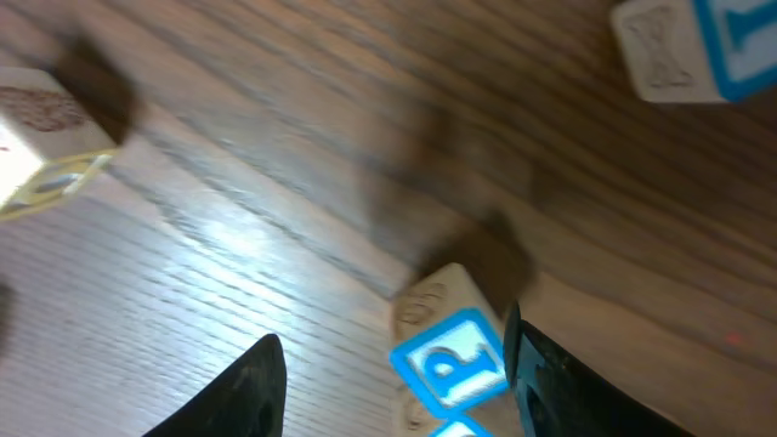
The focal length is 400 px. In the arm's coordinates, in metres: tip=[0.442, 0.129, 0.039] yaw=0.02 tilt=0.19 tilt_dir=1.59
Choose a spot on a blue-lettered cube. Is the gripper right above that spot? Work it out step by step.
Blue-lettered cube: pixel (697, 43)
Going straight down, the gripper lands at: (385, 285)
Offset right in the image ≈ 0.071 m
Offset up in the image ≈ 0.075 m
Image right, in the arm's axes = (cos(yaw), sin(yaw)) = (cos(0.02), sin(0.02)) = (1.000, 0.020)
Image up, in the arm's axes = (-sin(yaw), cos(yaw)) = (-0.020, 1.000)
Move = offset right × image right + offset up × image up = 0.071 × (1.000, 0.020) + 0.075 × (-0.020, 1.000) = (0.069, 0.076) m
Target = tip + move = (0.442, 0.129) + (0.069, 0.076) = (0.511, 0.205) m
Distance to move = √(0.069² + 0.076²) = 0.103 m
Lined up (within 0.02 m)? 0.103 ≥ 0.02, so no
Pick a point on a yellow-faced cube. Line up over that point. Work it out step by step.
Yellow-faced cube: pixel (57, 147)
Going straight down, the gripper lands at: (385, 285)
Offset right in the image ≈ -0.088 m
Offset up in the image ≈ 0.050 m
Image right, in the arm's axes = (cos(yaw), sin(yaw)) = (cos(0.02), sin(0.02)) = (1.000, 0.020)
Image up, in the arm's axes = (-sin(yaw), cos(yaw)) = (-0.020, 1.000)
Move = offset right × image right + offset up × image up = -0.088 × (1.000, 0.020) + 0.050 × (-0.020, 1.000) = (-0.089, 0.048) m
Target = tip + move = (0.442, 0.129) + (-0.089, 0.048) = (0.353, 0.177) m
Distance to move = √((-0.089)² + 0.048²) = 0.101 m
Already lined up (within 0.02 m)? 0.101 ≥ 0.02, so no
